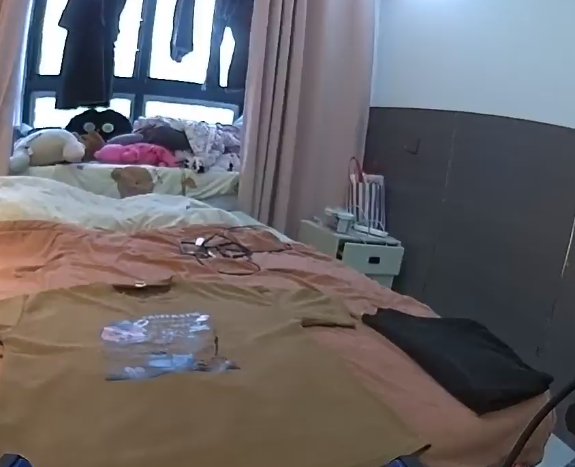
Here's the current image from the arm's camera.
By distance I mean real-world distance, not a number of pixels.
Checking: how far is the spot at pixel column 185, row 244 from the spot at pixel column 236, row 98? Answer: 6.3 feet
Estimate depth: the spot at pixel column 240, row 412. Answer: 1.5 feet
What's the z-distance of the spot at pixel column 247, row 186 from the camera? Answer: 6.8 feet
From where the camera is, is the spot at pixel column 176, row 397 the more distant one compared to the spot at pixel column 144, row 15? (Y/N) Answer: N
